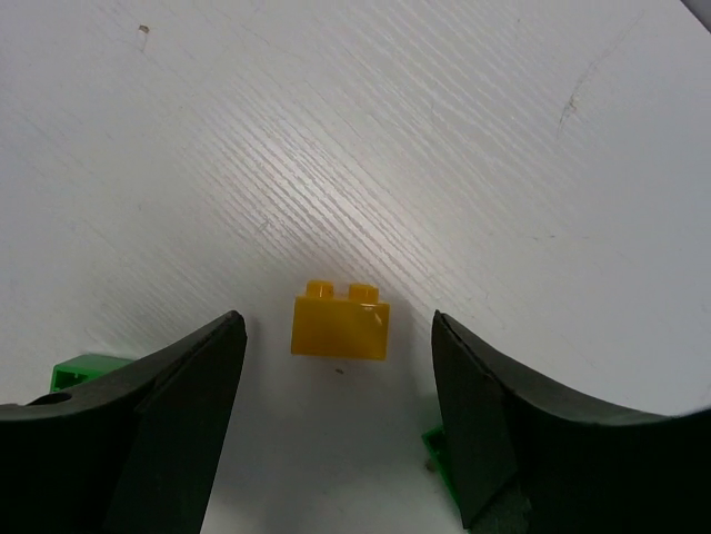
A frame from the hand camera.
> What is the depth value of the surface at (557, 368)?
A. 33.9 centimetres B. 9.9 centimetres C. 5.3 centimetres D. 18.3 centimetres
D.
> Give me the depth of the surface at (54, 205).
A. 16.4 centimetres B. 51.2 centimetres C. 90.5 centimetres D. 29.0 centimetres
A.
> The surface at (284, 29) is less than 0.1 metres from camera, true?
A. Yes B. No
B.
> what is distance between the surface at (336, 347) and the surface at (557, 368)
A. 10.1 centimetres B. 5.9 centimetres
A.
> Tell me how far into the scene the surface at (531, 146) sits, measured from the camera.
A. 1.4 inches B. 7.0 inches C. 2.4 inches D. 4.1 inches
B.
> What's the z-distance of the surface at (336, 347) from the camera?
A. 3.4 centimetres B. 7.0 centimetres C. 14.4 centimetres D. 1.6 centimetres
C.
